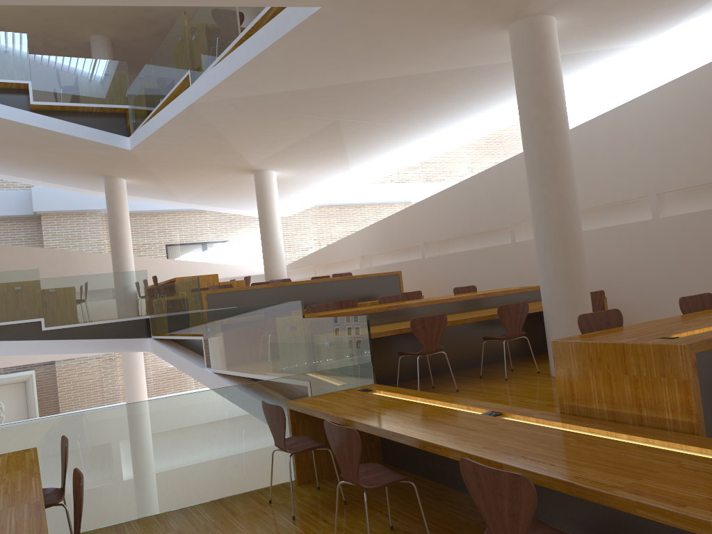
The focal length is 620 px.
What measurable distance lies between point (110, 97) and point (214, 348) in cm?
516

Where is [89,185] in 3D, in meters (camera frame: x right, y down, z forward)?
(-6.03, -1.83, 13.95)

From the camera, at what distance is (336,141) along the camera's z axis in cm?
979

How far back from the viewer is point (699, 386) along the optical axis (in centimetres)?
260

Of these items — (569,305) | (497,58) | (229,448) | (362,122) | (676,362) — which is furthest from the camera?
(362,122)

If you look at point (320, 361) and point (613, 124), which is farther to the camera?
point (613, 124)

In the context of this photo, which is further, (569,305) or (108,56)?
(108,56)

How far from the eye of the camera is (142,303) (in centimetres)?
1031

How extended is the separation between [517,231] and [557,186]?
3130 mm

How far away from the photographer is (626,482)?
2118 millimetres

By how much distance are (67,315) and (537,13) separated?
26.5 ft

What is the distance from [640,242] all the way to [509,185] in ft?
7.17

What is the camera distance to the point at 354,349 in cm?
511

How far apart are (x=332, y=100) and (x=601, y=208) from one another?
360cm

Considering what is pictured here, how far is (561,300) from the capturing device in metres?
5.49

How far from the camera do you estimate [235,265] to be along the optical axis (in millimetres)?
15733

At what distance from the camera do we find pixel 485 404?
3.64 metres

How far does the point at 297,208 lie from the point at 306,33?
9678 millimetres

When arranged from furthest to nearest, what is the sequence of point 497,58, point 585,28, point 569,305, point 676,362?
point 497,58 → point 585,28 → point 569,305 → point 676,362

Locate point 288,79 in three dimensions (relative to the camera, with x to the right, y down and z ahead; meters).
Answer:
(-0.76, -2.12, 6.99)

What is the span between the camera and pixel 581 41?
6.34 metres

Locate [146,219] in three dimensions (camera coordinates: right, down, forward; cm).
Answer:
(-511, -116, 1502)

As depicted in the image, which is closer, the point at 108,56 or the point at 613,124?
the point at 613,124
